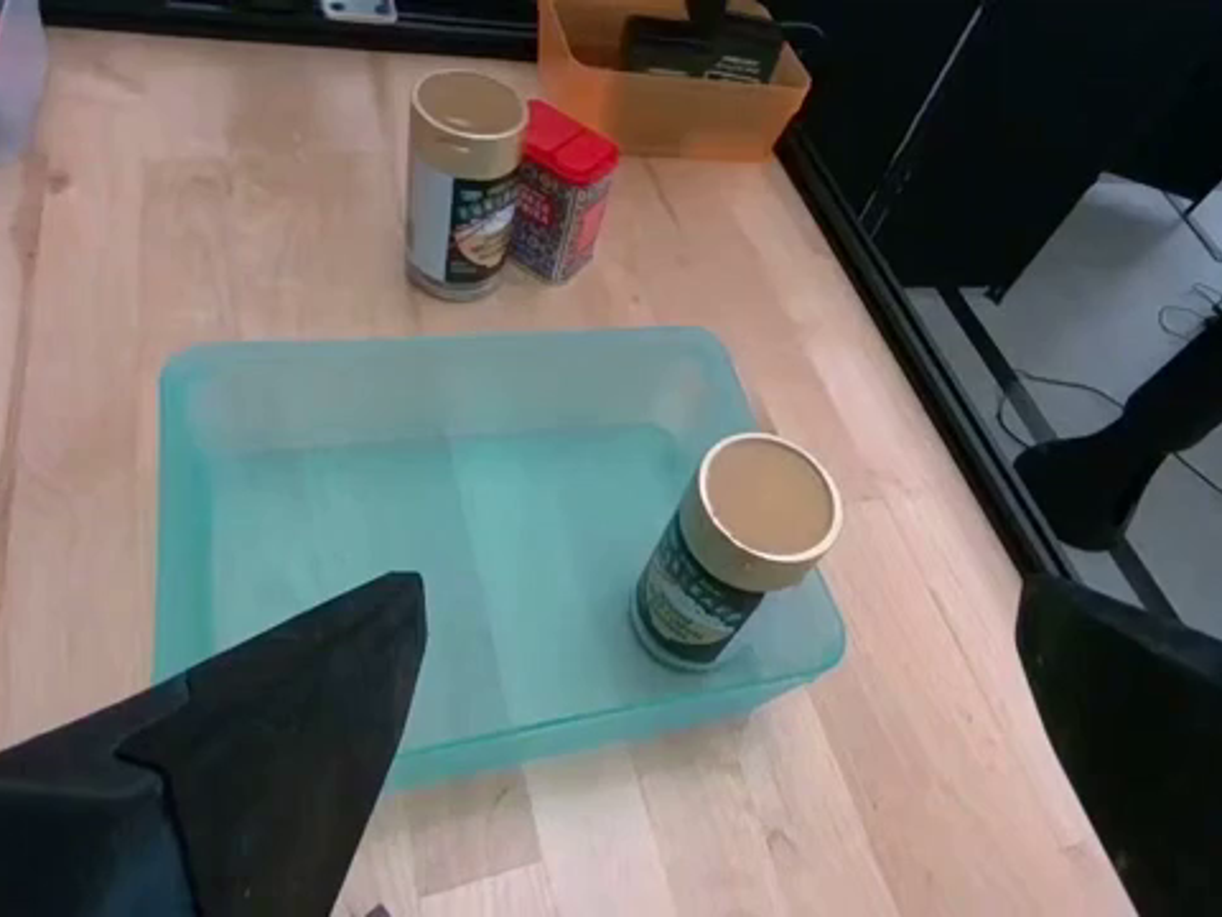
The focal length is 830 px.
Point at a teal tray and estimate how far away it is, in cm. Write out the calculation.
Pixel: (283, 406)
Edge pixels: (488, 333), (504, 764)
Size in the image = √((504 − 488)² + (764 − 333)²) = 431 px
Actual size ≈ 18.8 cm
Distance = focal length × actual size ÷ size in the image = 830 × 18.8 ÷ 431 = 36.2 cm
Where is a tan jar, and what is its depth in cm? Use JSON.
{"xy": [734, 551], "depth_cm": 29.9}
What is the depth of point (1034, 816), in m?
0.386
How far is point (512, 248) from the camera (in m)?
0.498
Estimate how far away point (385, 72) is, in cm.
58.8
